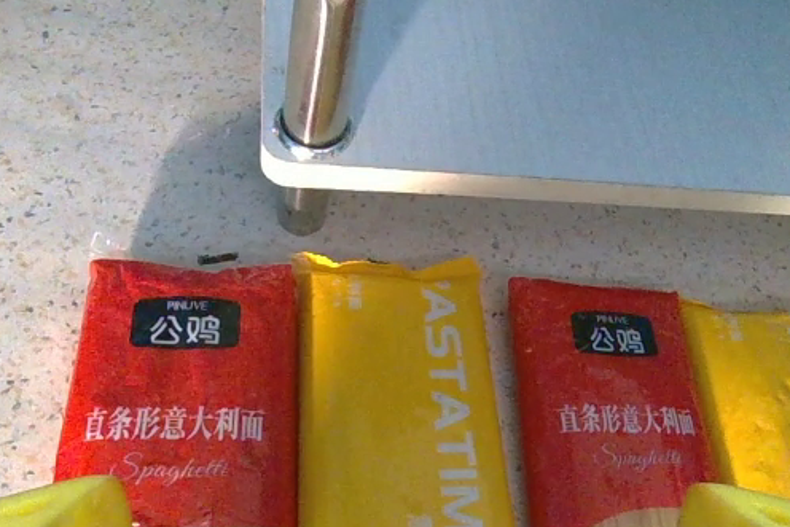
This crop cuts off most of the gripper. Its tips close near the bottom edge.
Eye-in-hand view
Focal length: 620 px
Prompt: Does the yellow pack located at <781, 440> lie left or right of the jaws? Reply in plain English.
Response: Right for the yellow pack located at <781, 440>.

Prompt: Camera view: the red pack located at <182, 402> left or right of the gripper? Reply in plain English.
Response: left

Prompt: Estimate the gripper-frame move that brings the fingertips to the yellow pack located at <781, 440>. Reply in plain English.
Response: It's 16.7 cm right, 11.0 cm down and 14.7 cm forward in the gripper's frame.

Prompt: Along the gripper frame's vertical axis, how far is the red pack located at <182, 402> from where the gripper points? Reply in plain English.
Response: The TCP, moving up or down in gripper coordinates to center on the red pack located at <182, 402>, needs to go 6.4 cm down.

